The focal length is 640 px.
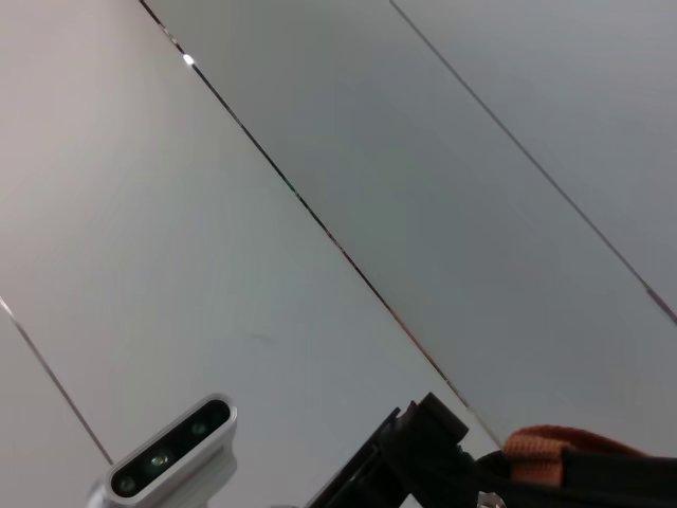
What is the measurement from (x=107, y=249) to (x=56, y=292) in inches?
3.35

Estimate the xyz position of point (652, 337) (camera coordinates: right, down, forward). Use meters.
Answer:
(0.277, 0.074, 0.585)

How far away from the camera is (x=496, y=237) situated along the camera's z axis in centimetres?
66.7

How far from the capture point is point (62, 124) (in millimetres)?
924

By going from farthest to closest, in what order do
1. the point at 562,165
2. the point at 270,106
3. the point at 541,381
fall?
the point at 270,106 → the point at 541,381 → the point at 562,165

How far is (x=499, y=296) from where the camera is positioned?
2.368 ft

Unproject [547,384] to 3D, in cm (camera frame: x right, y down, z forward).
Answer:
(23.4, 15.0, 74.8)

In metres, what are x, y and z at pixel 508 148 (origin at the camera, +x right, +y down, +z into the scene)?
(0.146, -0.096, 0.578)

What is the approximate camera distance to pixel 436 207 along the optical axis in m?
0.72

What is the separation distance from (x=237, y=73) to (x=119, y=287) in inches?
13.25

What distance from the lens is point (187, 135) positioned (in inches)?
37.97

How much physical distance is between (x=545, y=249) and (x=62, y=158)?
66.8 cm

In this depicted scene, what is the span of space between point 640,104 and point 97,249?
69.4 centimetres

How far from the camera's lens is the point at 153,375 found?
32.72 inches

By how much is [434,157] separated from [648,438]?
366mm

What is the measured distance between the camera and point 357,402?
0.88 metres

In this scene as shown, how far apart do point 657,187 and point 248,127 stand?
0.63m

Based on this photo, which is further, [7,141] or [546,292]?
[7,141]

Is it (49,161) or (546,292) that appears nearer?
(546,292)

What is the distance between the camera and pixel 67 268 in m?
0.85

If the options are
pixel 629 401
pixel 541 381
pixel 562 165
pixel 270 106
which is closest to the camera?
pixel 562 165

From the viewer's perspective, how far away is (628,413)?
67.0 centimetres

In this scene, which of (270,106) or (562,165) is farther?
(270,106)
